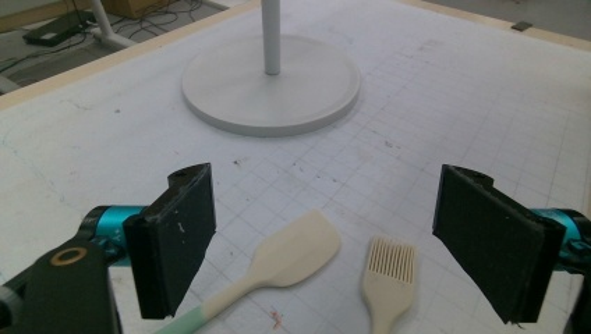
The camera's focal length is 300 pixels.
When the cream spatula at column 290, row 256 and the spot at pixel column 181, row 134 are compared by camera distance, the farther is the spot at pixel column 181, row 134.
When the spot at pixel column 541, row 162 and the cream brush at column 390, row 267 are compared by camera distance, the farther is the spot at pixel column 541, row 162.
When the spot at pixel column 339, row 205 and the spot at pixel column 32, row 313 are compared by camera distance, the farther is the spot at pixel column 339, row 205.
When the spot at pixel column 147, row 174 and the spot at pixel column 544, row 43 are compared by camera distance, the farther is the spot at pixel column 544, row 43.
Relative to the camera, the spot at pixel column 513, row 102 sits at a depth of 35.0 centimeters.
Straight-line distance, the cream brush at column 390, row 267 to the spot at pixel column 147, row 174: 20.9 centimeters.
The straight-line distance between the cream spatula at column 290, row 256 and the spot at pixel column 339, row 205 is 5.9 centimeters.
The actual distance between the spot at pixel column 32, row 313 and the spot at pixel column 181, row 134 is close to 26.4 centimeters.
